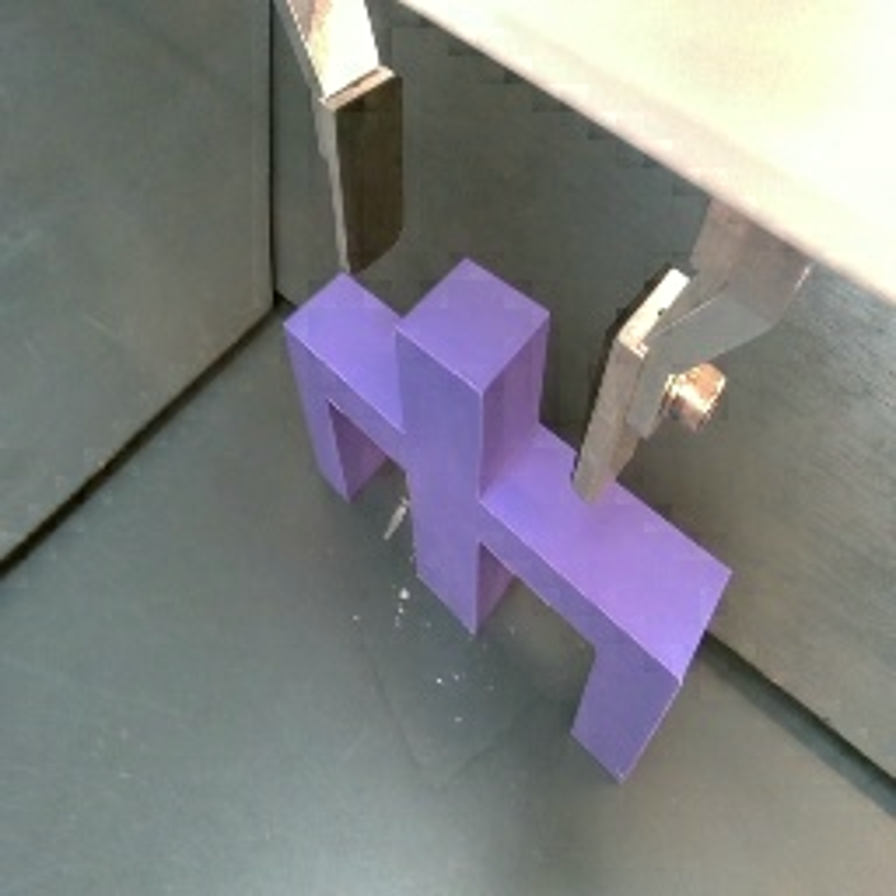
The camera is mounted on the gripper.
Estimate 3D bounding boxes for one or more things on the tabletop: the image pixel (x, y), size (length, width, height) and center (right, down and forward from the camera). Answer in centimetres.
- purple plastic block: [449, 390], [15.2, 3.2, 10.0], [0.8, 0.9, 18.4] cm

